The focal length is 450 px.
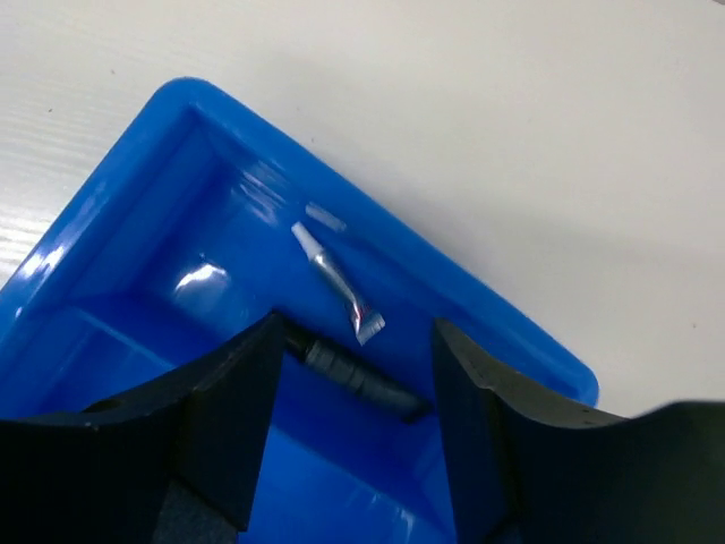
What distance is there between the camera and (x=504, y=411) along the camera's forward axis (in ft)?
0.24

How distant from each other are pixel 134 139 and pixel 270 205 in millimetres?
87

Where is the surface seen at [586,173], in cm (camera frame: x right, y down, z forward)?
(12.8, -5.7, 26.4)

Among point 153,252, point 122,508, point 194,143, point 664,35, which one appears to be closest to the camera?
point 122,508

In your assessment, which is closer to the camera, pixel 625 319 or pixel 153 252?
pixel 153 252

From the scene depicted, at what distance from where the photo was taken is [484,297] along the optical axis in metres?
0.16

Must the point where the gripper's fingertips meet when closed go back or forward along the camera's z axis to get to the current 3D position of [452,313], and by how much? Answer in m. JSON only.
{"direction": "forward", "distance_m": 0.023}

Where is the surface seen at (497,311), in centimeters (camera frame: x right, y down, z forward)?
(4.6, 1.5, 16.3)

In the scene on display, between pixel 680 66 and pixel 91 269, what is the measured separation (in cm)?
34.0

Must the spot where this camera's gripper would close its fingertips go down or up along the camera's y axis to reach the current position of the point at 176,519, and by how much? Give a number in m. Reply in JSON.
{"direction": "down", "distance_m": 0.023}

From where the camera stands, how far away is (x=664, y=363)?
0.28 metres

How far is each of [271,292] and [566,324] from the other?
17.3 centimetres

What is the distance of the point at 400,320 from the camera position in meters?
0.24

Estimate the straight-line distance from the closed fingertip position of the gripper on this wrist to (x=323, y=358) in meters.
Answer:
0.08

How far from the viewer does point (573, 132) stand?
0.26 m

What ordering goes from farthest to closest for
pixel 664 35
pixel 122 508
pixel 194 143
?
pixel 664 35, pixel 194 143, pixel 122 508

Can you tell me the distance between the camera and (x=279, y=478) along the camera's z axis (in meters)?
0.23

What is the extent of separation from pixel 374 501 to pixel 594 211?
0.21 metres

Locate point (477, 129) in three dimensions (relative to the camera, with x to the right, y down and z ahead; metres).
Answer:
(0.059, -0.078, 0.249)

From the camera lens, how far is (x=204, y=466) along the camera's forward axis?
0.270ft

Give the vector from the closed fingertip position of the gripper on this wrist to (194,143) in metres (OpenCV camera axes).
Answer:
(-0.059, -0.064, 0.011)

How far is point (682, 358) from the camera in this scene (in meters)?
0.28

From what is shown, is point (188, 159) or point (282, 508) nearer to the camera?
point (188, 159)

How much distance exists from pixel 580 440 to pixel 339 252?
18.9 cm

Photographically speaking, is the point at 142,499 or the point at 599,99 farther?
the point at 599,99

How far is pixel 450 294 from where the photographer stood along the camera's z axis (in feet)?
0.52

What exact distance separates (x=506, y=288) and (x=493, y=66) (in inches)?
4.96
